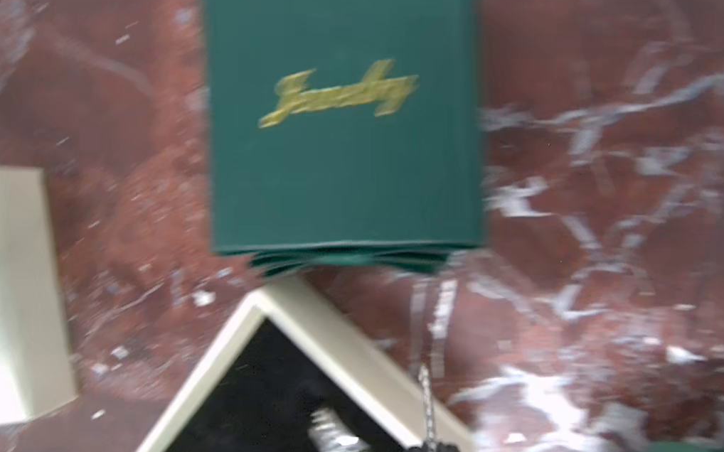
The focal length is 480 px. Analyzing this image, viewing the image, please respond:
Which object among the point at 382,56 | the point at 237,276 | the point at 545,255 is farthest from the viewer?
the point at 237,276

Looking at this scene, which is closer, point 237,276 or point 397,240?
point 397,240

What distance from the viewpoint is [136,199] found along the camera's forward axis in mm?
204

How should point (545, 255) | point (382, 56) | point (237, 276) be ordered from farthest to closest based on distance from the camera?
point (237, 276) > point (545, 255) > point (382, 56)

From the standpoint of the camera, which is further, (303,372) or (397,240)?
(303,372)

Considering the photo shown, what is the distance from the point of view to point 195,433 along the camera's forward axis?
0.597 feet

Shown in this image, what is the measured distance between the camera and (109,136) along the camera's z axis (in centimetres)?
20.5

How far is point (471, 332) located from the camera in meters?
0.169

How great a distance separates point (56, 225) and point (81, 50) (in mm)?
67

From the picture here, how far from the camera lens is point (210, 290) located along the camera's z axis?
0.647ft

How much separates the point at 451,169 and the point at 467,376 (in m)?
0.076

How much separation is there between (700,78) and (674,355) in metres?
0.086

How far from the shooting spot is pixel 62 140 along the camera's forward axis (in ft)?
0.694

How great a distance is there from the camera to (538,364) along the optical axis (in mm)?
163

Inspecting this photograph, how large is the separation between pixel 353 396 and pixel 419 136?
0.081 m

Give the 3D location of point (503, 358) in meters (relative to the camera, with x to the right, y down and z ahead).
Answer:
(0.050, 0.043, 0.166)

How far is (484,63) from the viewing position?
0.531 feet

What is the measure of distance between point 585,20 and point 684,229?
7.3 centimetres

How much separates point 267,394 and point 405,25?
0.120 m

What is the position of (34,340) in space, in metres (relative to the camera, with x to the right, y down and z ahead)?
(-0.122, 0.039, 0.204)

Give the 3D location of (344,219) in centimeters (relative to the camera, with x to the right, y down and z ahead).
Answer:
(-0.4, -0.2, 14.2)

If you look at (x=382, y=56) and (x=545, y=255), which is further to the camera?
(x=545, y=255)

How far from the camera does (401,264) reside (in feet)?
0.471
